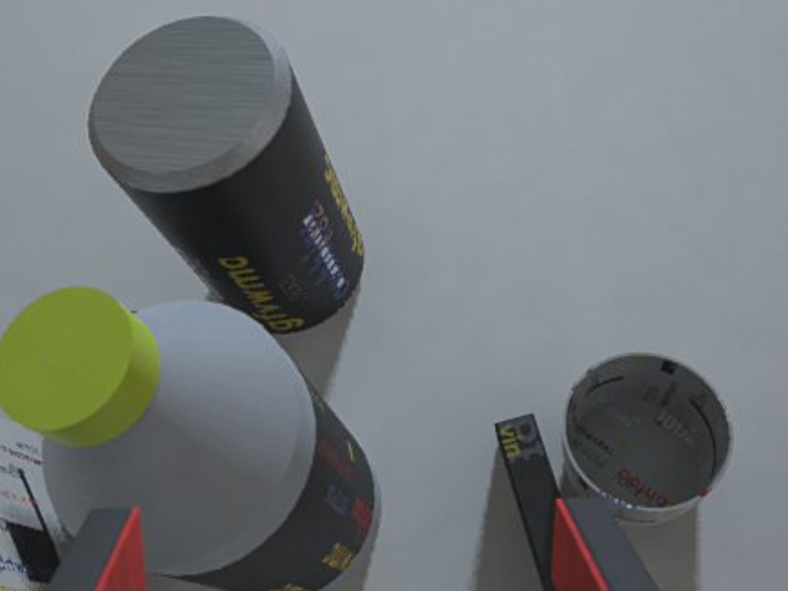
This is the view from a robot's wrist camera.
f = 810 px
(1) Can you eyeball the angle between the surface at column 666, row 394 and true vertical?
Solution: 4 deg
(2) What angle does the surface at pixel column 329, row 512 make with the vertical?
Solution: 0 deg
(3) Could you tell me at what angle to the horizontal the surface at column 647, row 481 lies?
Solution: 0 deg
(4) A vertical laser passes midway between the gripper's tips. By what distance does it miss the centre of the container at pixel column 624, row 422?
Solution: 84 mm
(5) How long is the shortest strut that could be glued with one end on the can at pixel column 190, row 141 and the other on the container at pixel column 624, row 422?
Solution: 100 mm
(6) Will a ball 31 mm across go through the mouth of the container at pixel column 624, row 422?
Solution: Yes
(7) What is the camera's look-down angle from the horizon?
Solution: 64 deg
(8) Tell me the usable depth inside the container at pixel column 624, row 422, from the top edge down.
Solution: 42 mm
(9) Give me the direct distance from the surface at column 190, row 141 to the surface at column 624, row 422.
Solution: 180 mm
